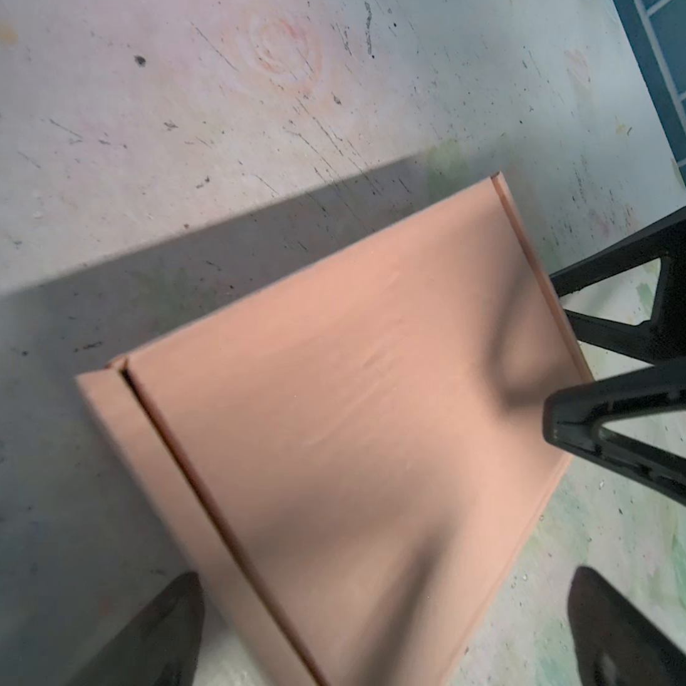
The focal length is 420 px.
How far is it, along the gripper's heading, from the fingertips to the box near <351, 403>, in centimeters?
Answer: It's 3.0 cm.
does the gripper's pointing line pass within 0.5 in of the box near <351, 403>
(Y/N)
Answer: N
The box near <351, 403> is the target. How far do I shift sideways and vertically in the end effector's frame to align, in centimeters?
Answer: Move 0.7 cm to the left and 2.6 cm up.
